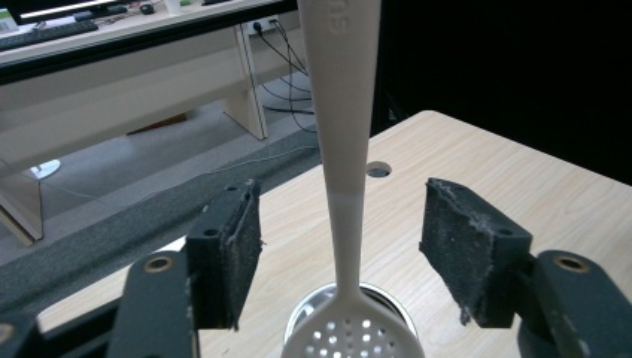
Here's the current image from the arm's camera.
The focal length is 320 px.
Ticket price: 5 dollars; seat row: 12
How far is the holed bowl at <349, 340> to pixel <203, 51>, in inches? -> Approx. 55.8 inches
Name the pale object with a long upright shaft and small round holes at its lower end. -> It is a slotted spoon or skimmer.
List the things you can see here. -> Skimmer, gripper fingers, wooden table, round metal rim, desk, keyboard, cables, carpet
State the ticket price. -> The ticket price is 5 dollars.
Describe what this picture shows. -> A pale utensil stands upright between two dark gripper fingers above a light wood tabletop, with an office desk and cables in the background.
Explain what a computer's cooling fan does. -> It moves air over the computer's parts to keep them from overheating.
